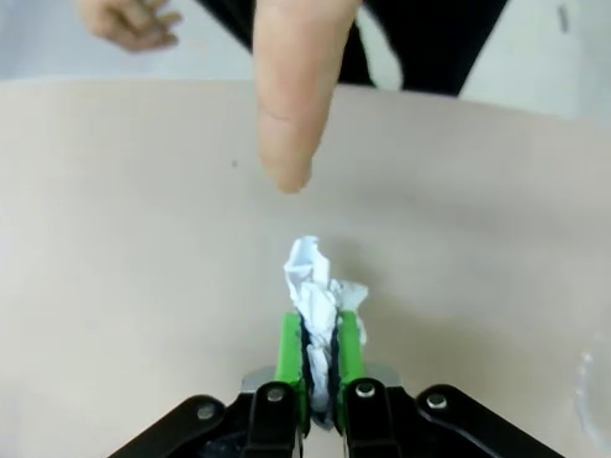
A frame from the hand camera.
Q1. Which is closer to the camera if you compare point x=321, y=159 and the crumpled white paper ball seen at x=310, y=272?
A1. The crumpled white paper ball seen at x=310, y=272

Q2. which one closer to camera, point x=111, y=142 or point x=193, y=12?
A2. Point x=111, y=142

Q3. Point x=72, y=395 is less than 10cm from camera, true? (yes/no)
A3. No

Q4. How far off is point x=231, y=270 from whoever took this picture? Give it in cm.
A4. 22.5cm

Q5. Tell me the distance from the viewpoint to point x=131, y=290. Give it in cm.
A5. 23.6cm

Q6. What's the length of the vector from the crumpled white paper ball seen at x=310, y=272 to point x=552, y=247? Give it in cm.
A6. 12.2cm

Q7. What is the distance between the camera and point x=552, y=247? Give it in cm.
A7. 19.3cm

